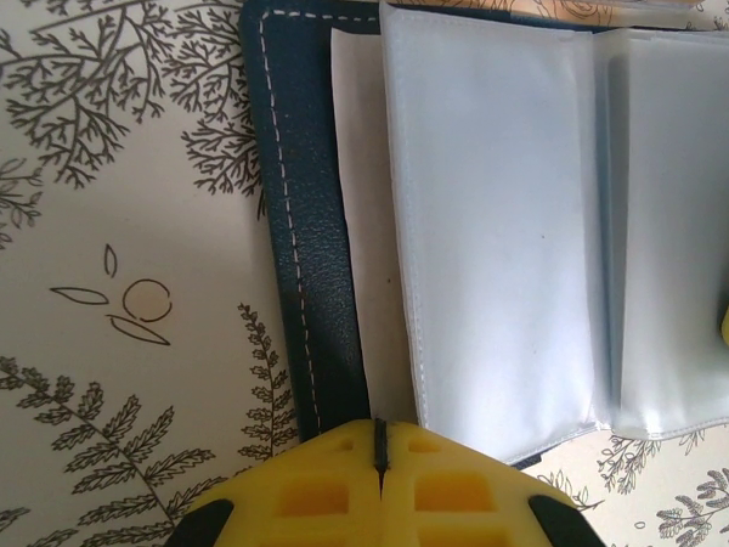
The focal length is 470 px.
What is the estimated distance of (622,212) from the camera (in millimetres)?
110

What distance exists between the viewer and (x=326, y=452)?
77mm

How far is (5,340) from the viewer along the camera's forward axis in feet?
0.231

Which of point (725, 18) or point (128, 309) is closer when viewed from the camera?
point (128, 309)

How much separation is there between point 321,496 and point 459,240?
50 millimetres

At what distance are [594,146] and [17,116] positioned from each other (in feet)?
0.364

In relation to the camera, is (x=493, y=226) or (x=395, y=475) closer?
(x=395, y=475)

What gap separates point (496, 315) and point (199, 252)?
58mm

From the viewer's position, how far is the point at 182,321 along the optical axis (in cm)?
8.1

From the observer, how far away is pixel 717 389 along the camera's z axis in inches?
4.84

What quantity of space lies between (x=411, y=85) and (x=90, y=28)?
5.1cm

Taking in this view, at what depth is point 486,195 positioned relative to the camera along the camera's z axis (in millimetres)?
92

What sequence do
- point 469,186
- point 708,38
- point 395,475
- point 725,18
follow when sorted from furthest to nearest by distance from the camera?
point 725,18
point 708,38
point 469,186
point 395,475

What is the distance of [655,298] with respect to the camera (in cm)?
11.4

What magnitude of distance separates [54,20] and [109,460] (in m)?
0.069

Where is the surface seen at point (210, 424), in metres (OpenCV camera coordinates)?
(-0.027, 0.027, 0.085)

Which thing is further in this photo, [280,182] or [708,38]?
[708,38]

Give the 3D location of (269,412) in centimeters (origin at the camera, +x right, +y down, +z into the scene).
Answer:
(-1.8, 2.6, 8.9)

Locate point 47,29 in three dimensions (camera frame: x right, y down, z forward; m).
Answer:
(-0.047, -0.036, 0.070)

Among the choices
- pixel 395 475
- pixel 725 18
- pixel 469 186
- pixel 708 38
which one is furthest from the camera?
pixel 725 18

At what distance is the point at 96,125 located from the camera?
7.4 centimetres

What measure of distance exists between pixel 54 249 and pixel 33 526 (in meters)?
0.043

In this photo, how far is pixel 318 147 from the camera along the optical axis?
84mm
